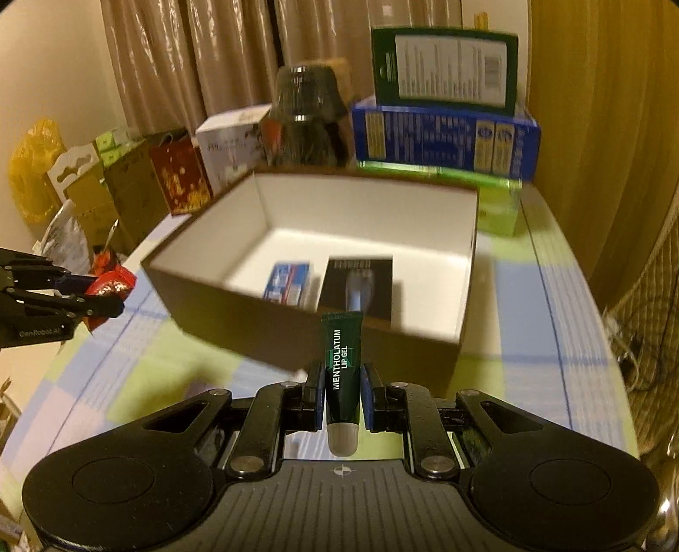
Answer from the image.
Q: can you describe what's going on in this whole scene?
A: a black gripper is holding a dark green lip gel tube in front of an open box with a white inside, which has a couple of small boxes in it. the box sits on a checkered tablecloth, with more boxes around it and curtains behind. another black gripper on the left is holding something red and shiny.
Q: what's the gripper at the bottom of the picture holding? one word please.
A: tube
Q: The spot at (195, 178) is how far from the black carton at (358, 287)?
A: 42.8 cm
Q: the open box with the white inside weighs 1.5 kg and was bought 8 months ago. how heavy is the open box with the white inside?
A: 1.5 kg
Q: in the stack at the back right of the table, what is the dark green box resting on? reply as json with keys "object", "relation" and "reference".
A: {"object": "dark green box", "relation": "on", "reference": "blue box"}
